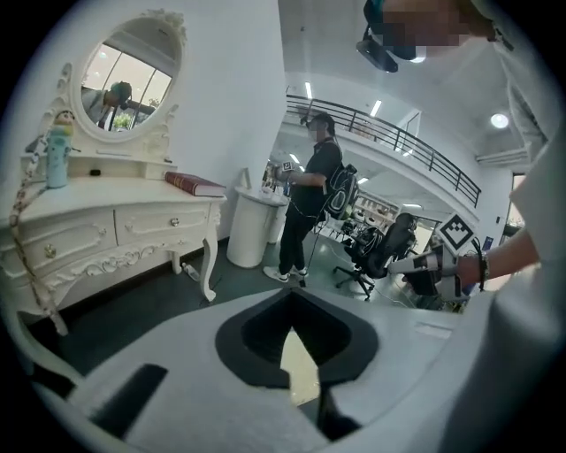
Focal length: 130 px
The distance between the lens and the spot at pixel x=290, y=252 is 51 inches.
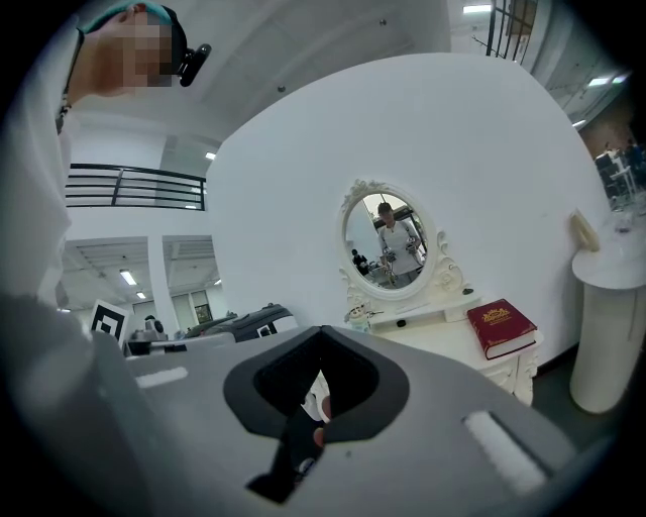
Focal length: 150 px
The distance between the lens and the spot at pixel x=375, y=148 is 30 inches.
